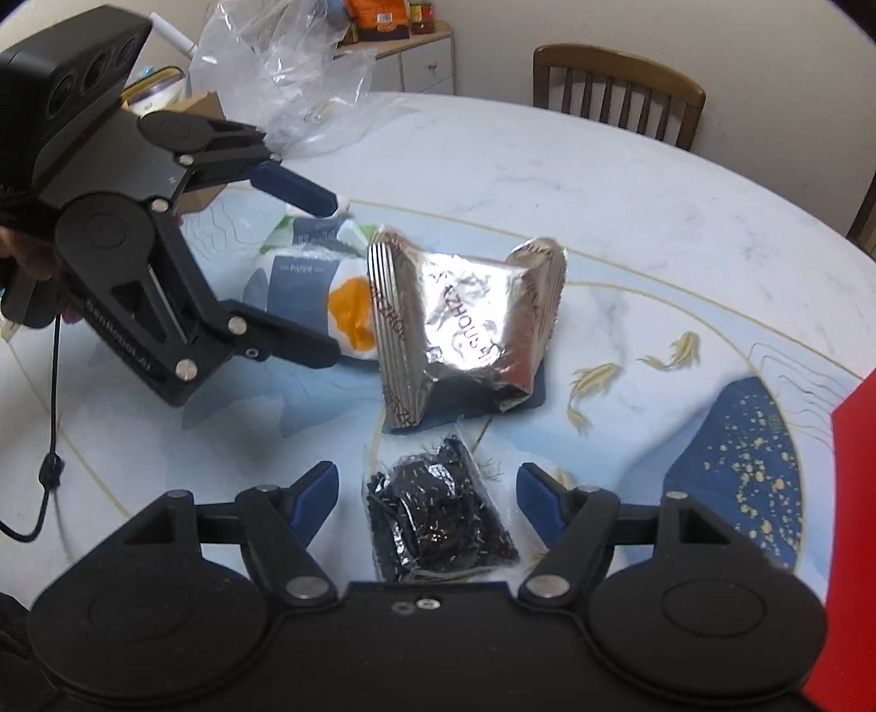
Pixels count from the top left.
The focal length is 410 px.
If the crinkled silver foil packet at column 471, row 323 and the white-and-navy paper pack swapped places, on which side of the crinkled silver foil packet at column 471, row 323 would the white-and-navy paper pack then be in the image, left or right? Right
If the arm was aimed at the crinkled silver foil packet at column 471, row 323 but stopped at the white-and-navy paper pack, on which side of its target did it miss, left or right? Left
